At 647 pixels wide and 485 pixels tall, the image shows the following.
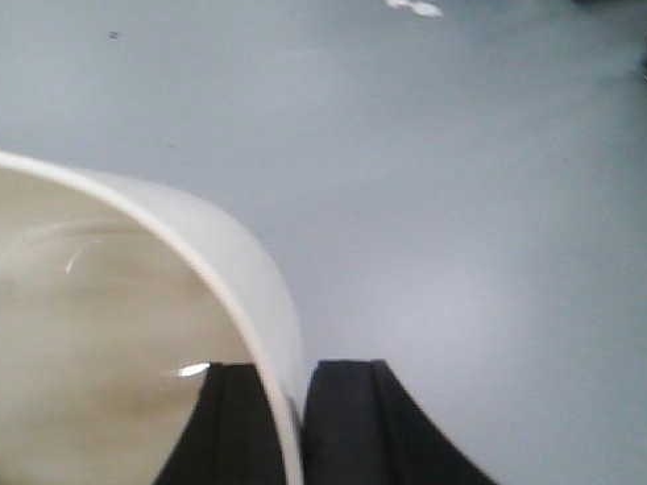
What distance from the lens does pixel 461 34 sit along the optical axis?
1.65 metres

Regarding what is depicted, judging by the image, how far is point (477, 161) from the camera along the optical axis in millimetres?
1420

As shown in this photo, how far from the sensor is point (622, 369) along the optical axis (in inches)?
46.13

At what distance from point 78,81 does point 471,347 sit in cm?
106.3

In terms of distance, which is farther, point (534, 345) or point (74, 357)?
point (534, 345)

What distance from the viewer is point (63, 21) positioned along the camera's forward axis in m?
1.62

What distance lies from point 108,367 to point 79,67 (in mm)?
1480

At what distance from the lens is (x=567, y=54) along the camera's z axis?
1.61m

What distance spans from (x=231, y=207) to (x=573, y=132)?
2.557ft

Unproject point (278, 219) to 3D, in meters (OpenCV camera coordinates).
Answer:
(-0.091, -0.047, 1.321)

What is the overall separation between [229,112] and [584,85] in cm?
83.0

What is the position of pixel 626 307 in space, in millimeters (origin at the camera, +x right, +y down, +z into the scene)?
(558, 120, 1239)

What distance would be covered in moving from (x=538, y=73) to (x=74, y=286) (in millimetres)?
1544

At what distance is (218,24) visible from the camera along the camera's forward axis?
1.63 metres

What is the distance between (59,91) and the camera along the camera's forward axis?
1488mm

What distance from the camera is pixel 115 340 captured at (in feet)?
0.73

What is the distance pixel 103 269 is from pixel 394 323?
1017 millimetres

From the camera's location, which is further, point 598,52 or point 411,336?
point 598,52

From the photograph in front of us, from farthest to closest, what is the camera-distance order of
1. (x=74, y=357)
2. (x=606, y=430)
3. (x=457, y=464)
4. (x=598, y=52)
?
(x=598, y=52)
(x=606, y=430)
(x=74, y=357)
(x=457, y=464)

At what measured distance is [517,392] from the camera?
113.9cm

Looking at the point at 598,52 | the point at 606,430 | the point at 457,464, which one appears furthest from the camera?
the point at 598,52

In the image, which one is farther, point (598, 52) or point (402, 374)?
point (598, 52)

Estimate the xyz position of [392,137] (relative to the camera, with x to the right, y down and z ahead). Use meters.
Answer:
(0.152, -0.233, 1.450)
